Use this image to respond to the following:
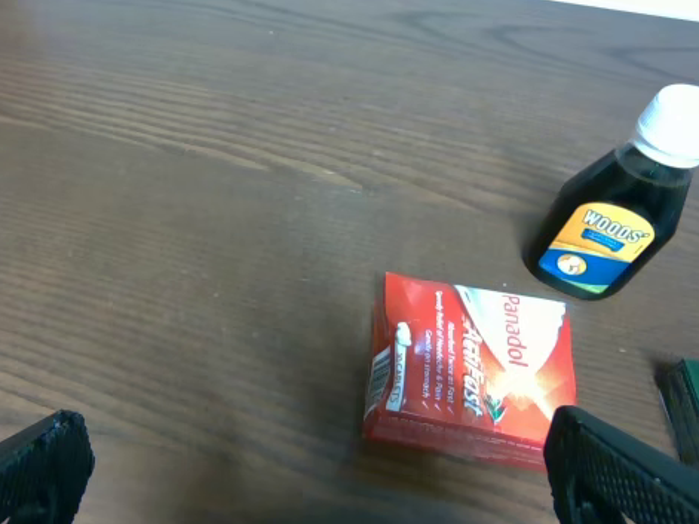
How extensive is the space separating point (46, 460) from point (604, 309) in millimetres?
273

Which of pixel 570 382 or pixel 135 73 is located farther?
pixel 135 73

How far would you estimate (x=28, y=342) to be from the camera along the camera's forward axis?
219mm

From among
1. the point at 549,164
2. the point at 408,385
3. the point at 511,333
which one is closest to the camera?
the point at 408,385

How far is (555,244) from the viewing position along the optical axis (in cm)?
26.0

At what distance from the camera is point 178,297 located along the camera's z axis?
24.5 centimetres

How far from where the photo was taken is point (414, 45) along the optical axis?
43.4 cm

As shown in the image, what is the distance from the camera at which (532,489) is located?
89 mm

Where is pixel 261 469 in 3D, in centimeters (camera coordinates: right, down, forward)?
(-3.7, 8.7, 19.9)

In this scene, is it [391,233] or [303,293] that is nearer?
[303,293]

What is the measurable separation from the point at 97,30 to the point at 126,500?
0.389m

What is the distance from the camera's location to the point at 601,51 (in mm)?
462

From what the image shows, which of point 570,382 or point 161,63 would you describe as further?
point 161,63

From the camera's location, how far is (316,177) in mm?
314

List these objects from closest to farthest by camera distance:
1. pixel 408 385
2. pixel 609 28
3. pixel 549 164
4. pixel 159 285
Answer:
pixel 408 385 < pixel 159 285 < pixel 549 164 < pixel 609 28

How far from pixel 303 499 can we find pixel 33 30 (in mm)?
437

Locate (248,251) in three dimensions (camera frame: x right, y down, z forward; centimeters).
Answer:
(-5.8, -0.6, 26.9)

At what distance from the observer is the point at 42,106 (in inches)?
12.94

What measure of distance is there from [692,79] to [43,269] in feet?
1.729

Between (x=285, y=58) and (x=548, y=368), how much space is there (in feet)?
1.043

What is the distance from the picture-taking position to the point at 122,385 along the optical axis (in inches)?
8.37

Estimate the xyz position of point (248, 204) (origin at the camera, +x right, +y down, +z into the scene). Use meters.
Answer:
(-0.062, -0.035, 0.292)

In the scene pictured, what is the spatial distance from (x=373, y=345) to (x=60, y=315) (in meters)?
0.158
